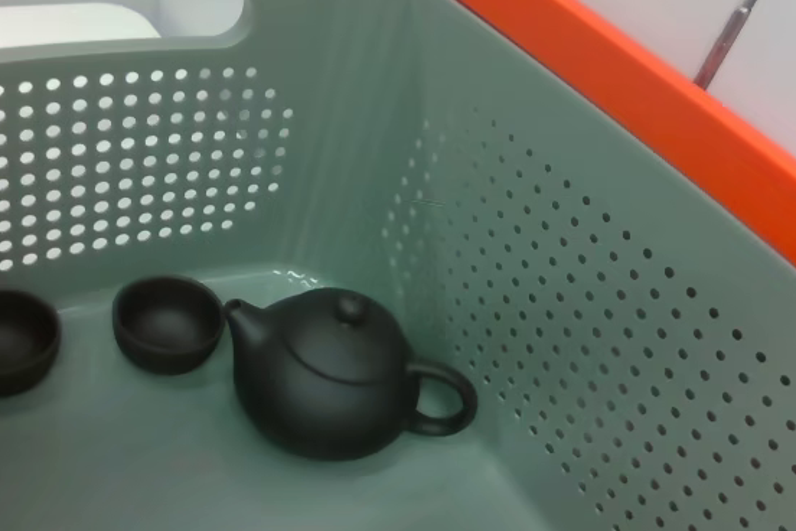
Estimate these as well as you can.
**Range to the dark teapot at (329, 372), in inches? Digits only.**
14.2

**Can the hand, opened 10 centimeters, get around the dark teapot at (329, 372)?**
Yes

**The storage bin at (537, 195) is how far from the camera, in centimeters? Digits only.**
34.0

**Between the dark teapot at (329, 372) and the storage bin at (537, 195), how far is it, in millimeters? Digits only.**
110

